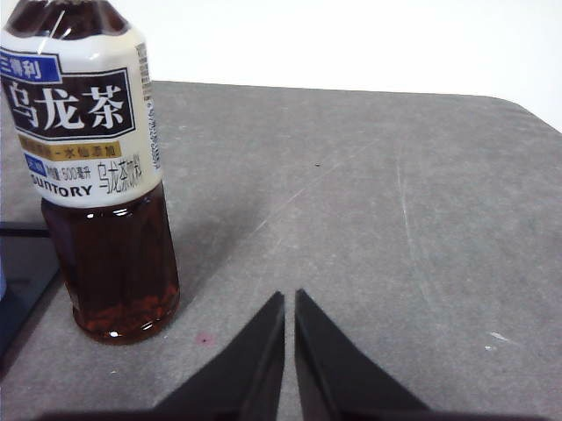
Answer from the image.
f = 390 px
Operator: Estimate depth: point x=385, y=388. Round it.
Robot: Roughly 7 centimeters.
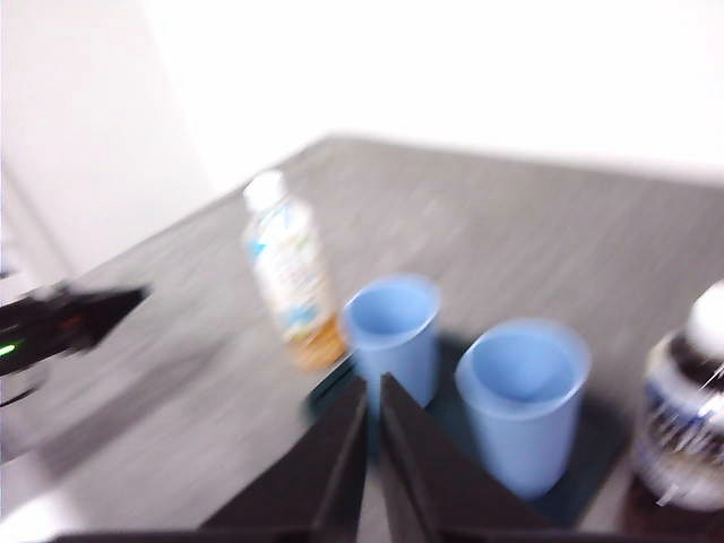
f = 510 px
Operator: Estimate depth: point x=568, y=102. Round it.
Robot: Roughly 76 centimeters.
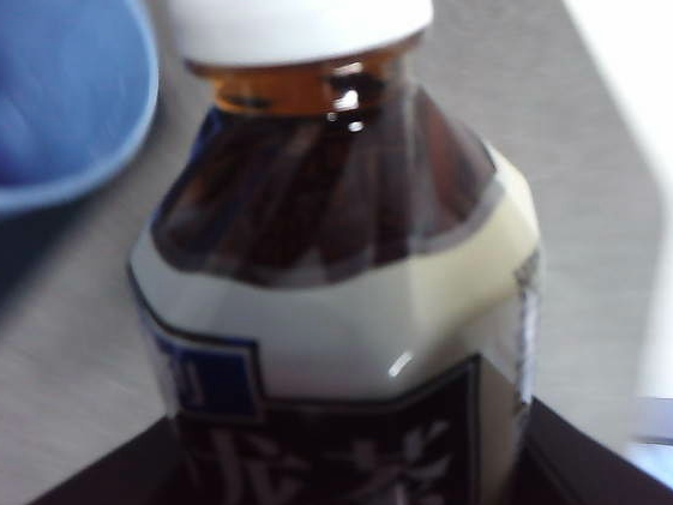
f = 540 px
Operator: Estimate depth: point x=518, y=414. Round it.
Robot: Roughly 9 centimeters.
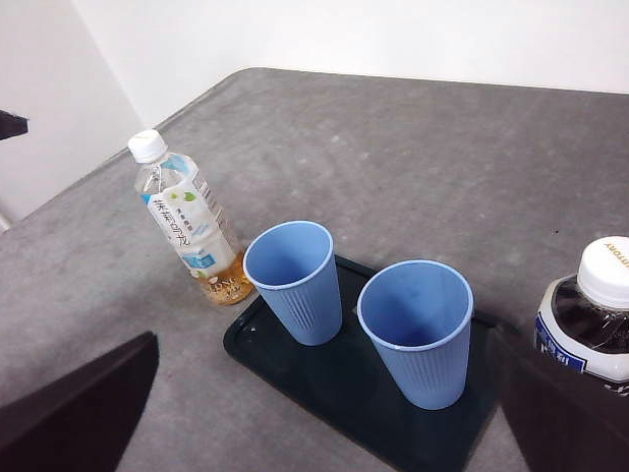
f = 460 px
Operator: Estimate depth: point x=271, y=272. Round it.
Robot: Roughly 44 centimeters.
